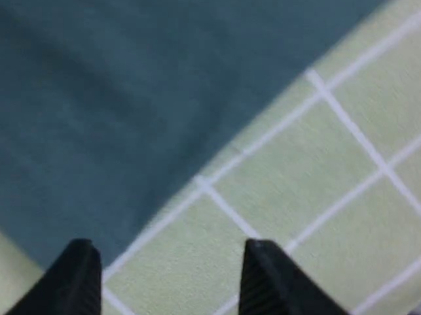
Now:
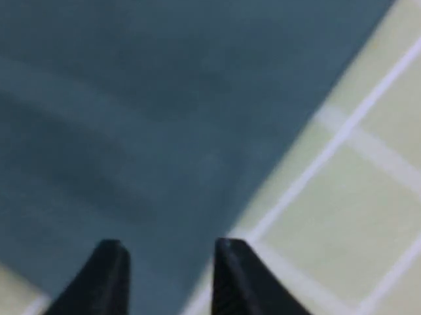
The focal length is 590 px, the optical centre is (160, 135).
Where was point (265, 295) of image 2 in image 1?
on the gripper
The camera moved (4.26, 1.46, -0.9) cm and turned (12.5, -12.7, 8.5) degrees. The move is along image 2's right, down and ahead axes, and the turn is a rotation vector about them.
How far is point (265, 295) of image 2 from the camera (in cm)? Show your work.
Match in image 1: it moves with the camera, so can't triangulate
Estimated depth ≈ 9.1 cm
